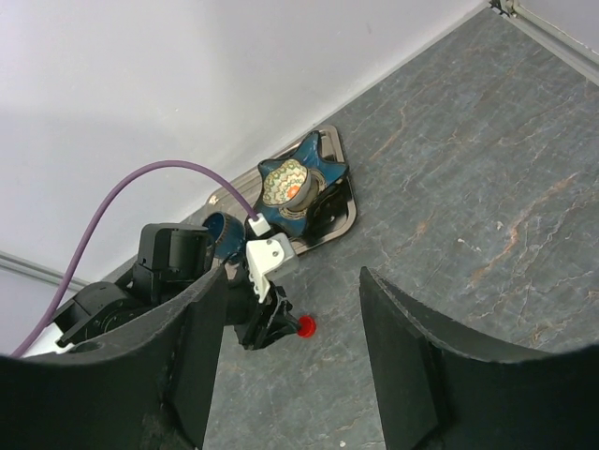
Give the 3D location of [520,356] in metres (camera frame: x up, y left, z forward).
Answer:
(-0.023, -0.039, 0.063)

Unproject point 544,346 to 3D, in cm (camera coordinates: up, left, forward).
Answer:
(-12.1, -24.7, 36.3)

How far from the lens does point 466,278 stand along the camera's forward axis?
1.435 ft

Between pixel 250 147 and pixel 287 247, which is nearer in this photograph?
pixel 287 247

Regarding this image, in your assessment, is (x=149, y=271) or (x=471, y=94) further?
(x=471, y=94)

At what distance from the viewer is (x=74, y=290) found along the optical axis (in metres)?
1.006

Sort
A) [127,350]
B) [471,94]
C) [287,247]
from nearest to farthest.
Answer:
[127,350] → [287,247] → [471,94]

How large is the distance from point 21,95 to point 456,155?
0.725 m

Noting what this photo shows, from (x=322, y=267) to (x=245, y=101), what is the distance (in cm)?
36.5

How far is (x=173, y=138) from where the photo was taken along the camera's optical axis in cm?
74.5

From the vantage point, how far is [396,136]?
0.608 meters

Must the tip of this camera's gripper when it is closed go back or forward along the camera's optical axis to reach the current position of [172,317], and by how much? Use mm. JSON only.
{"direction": "back", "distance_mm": 55}

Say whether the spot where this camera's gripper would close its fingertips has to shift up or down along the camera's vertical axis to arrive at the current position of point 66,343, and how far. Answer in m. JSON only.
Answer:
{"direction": "down", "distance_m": 0.081}

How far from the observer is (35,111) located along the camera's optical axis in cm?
65.3

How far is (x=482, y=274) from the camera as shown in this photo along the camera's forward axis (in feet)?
1.411

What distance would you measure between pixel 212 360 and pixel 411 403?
2.65 inches

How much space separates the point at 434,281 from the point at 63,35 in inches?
26.31

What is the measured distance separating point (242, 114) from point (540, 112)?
0.506 meters

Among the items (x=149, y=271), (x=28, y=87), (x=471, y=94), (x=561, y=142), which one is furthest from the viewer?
(x=28, y=87)

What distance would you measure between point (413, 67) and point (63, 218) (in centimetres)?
82.8

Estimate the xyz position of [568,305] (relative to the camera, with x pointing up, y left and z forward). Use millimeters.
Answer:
(-81, -275, 368)

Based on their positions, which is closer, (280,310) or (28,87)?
(280,310)

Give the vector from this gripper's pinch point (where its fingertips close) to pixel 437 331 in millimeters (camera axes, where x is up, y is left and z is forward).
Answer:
(-4, -34, -65)

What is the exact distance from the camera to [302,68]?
0.684 metres

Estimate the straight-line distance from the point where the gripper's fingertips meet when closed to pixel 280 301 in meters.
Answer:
0.290

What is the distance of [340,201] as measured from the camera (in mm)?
610

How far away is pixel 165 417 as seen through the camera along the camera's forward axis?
0.079 m
